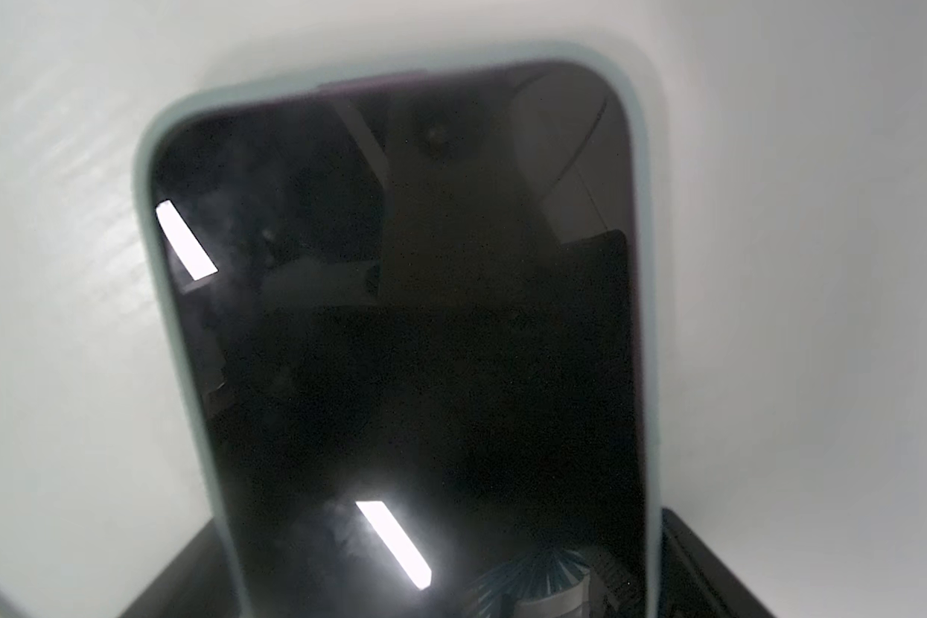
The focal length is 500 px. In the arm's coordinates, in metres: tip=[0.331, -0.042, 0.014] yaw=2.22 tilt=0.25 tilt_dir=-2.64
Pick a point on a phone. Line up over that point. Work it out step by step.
Phone: at (415, 540)
Where the gripper would land: (441, 528)
Error right in the image ≈ -0.005 m
Error up in the image ≈ 0.007 m (measured in the arm's xy plane; from this camera angle, the point appears below the landing spot)
Image right, in the arm's axes = (cos(yaw), sin(yaw)) = (cos(2.22), sin(2.22)) = (-0.605, 0.797)
Image up, in the arm's axes = (-sin(yaw), cos(yaw)) = (-0.797, -0.605)
Move = error right × image right + error up × image up = -0.005 × (-0.605, 0.797) + 0.007 × (-0.797, -0.605) = (-0.003, -0.008) m
Target = tip + move = (0.331, -0.042) + (-0.003, -0.008) = (0.328, -0.050) m
Length of the move = √((-0.003)² + (-0.008)²) = 0.009 m
Lined up before the move (within 0.02 m)? 0.009 < 0.02, so yes
